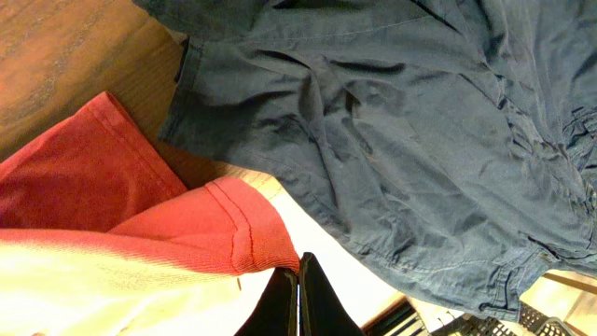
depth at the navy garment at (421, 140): 23.5 cm
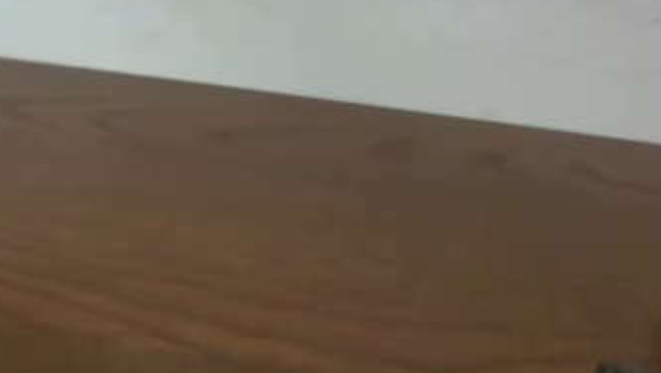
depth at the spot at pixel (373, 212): 45.9 cm
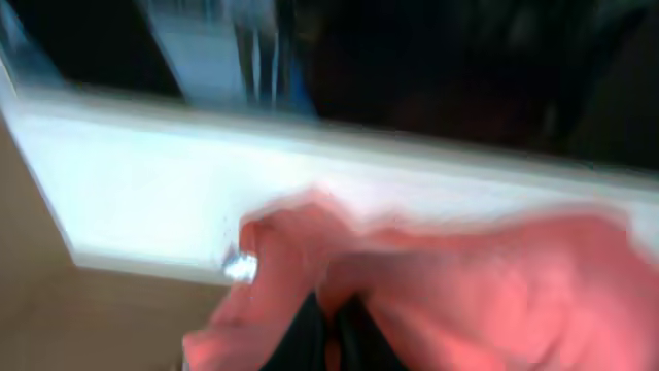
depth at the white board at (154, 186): 60.4 cm
